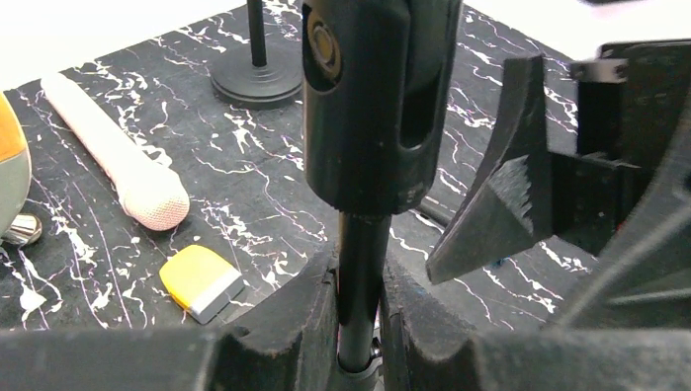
the spot at [679, 235] distance from lens (centimeters): 12.9
lens-to-spot at [235, 288] distance (centimeters): 32.9
nearer to lens (the spot at [628, 99] / the spot at [423, 207]): spot at [628, 99]
real distance the spot at [261, 228] to the spot at [423, 207] (centimeters): 14.9
the spot at [126, 142] z-depth (centimeters): 38.7
the spot at [261, 228] depth (centimeters): 37.7
